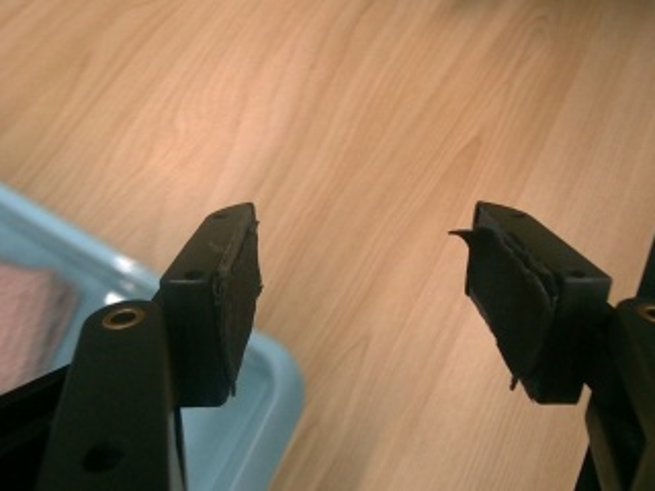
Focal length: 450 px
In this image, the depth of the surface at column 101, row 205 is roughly 24.4 centimetres.
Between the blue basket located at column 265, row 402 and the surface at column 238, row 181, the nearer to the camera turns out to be the blue basket located at column 265, row 402.
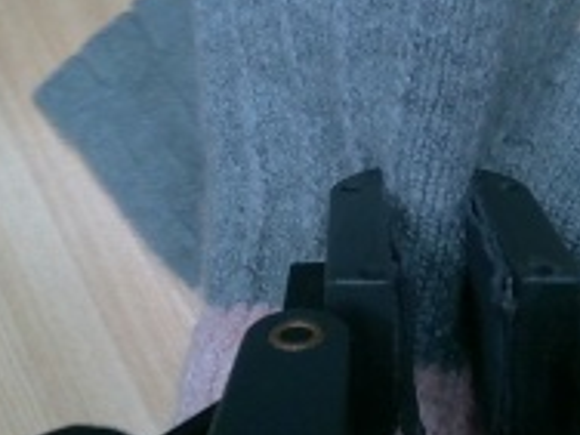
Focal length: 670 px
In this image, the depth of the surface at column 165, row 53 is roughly 24.2 centimetres.
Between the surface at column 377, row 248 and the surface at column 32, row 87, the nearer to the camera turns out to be the surface at column 377, row 248.
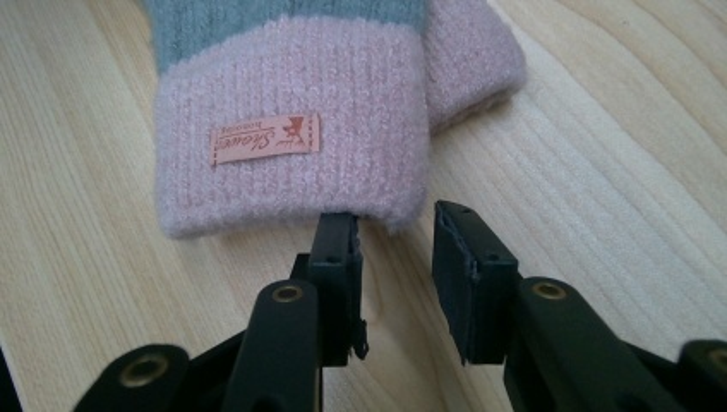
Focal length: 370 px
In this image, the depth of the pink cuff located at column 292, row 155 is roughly 10.7 centimetres.
